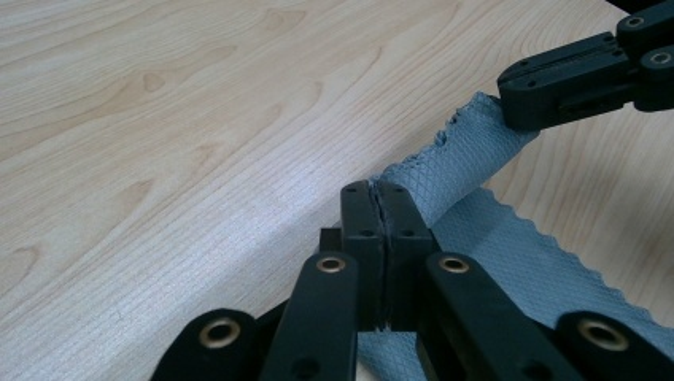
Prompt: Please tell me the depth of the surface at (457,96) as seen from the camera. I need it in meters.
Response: 0.238 meters.

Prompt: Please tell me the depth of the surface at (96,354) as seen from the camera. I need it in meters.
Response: 0.126 meters.

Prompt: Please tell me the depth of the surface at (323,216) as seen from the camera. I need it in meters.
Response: 0.172 meters.

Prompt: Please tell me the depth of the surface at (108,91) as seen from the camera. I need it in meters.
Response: 0.189 meters.

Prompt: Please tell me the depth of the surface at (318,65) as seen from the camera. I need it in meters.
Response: 0.230 meters.

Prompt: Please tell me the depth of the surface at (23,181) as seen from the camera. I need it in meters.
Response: 0.155 meters.

